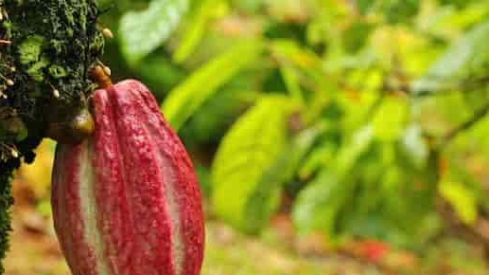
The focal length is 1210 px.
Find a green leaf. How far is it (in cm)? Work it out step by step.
Location: (250, 163)
Opposite edges: (231, 224), (271, 96)
Span in pixels = √((271 - 231)² + (224 - 96)²) = 134 px
Real span ≈ 16.4 cm
Depth = focal length × real span / span in pixels = 1210 × 16.4 / 134 = 148.1 cm
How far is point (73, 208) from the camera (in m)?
0.845
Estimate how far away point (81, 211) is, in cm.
84.4
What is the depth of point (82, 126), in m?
0.841
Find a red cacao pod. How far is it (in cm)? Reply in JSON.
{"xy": [130, 213], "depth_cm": 84.5}
